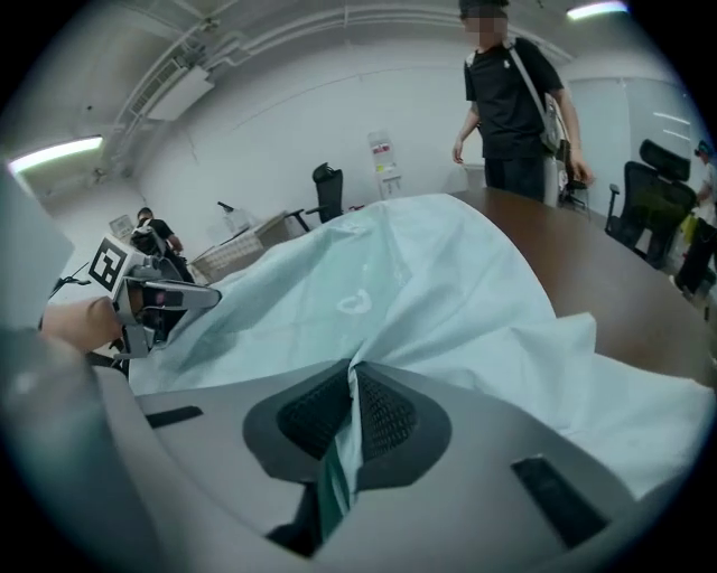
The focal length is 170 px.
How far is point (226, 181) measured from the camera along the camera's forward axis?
72.98 inches

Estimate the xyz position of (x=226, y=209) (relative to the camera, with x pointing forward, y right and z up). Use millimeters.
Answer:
(1871, -1747, 978)

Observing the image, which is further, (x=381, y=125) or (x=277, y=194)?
(x=277, y=194)

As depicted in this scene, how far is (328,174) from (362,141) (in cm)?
77.9

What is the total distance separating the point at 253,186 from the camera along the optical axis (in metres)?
1.948

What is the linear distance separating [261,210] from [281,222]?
35.0 centimetres

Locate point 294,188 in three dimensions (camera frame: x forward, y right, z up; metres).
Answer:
(2.024, -0.825, 1.247)

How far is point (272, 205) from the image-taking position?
2126 mm

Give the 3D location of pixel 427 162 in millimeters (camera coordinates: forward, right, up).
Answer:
(1876, 942, 1577)

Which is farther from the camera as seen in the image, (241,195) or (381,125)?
(241,195)

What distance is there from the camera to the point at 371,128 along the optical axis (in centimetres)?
164.0

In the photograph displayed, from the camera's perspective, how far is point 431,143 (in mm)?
1729

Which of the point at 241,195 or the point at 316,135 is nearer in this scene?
the point at 316,135

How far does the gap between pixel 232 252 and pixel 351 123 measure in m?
2.002

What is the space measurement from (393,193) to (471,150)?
137.0 centimetres

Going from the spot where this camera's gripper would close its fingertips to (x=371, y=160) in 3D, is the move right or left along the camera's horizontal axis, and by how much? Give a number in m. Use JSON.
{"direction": "right", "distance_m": 0.201}

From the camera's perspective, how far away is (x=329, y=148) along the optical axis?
1769 millimetres

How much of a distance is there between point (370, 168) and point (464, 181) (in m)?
1.379

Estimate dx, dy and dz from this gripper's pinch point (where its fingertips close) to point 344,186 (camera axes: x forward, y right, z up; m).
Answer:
(1.945, -0.144, 1.309)

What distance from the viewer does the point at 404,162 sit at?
1.885 meters

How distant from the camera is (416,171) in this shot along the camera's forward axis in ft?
6.394

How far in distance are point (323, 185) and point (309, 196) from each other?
0.503 meters

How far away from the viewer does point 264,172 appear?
1866mm

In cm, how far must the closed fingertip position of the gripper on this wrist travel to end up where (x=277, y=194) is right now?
254.2
